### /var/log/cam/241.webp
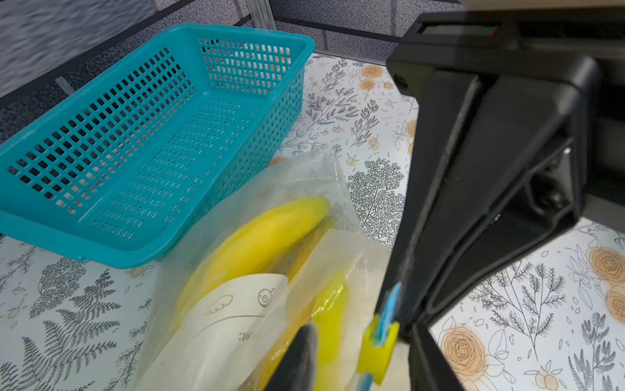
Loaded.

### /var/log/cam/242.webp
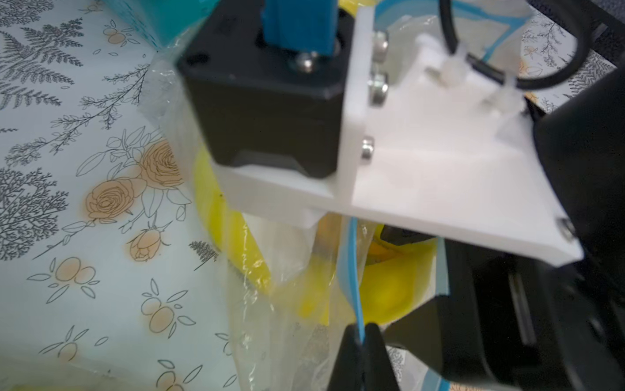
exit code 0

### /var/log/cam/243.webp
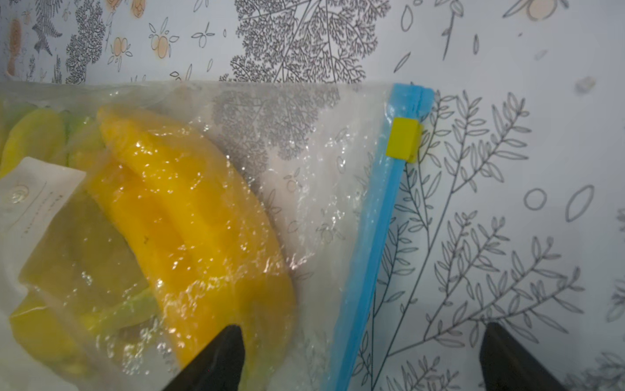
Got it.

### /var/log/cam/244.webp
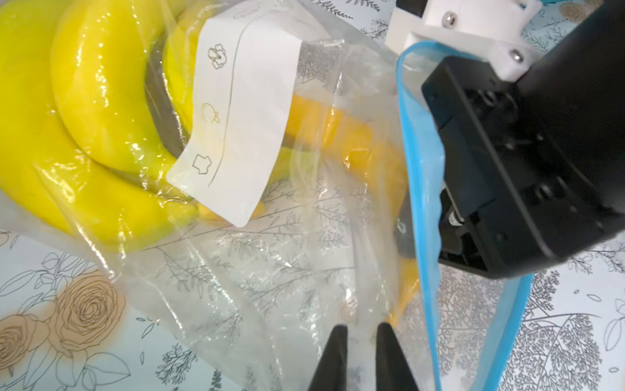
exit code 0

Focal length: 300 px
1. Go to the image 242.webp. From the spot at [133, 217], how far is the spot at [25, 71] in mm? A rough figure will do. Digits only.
146
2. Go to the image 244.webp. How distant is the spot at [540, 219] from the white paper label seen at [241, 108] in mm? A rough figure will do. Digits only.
130
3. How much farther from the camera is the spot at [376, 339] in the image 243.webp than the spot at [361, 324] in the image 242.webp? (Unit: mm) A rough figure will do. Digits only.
27
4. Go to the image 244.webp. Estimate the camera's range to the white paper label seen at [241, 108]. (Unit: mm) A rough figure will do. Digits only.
149
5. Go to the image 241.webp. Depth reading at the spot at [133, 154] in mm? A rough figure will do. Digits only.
476
